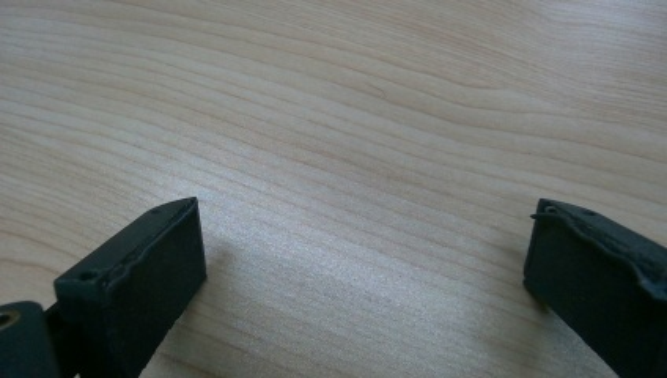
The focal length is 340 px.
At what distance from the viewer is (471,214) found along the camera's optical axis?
0.104 m

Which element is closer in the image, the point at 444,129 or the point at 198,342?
the point at 198,342

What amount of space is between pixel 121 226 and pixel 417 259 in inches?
3.52

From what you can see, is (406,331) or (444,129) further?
(444,129)

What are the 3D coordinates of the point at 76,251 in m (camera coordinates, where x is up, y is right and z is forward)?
(-0.019, -0.076, 0.101)

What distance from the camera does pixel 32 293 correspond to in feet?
0.313

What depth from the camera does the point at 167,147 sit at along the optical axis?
0.116m

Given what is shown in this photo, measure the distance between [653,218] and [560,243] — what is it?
0.061 metres

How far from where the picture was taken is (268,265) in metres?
0.098

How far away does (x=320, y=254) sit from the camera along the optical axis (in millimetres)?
99

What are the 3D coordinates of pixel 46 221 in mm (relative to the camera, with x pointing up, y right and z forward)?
(-10, -88, 105)

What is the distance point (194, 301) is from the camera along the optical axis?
0.093 metres

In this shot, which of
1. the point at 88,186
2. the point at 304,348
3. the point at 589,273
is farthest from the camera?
the point at 88,186

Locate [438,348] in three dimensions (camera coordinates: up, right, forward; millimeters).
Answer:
(-41, 27, 87)

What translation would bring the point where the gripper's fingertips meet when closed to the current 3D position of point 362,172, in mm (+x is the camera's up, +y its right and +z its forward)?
(12, 1, -1)

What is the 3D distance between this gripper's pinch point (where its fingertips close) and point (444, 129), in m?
0.041

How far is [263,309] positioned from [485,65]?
0.119m

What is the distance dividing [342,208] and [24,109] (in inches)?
4.84

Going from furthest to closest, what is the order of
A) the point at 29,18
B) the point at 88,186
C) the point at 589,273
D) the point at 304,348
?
the point at 29,18
the point at 88,186
the point at 304,348
the point at 589,273

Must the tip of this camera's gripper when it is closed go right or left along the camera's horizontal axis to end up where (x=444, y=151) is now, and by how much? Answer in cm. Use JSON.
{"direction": "right", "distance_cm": 2.9}

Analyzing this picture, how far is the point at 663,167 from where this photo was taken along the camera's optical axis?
0.364 feet

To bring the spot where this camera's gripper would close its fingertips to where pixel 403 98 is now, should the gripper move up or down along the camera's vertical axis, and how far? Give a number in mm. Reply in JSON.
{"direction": "up", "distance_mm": 40}

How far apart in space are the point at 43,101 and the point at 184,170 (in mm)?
66

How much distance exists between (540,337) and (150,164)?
0.127m

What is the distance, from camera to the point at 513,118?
0.395ft

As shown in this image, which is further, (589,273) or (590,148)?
(590,148)

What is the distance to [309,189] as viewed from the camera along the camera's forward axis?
0.356 feet
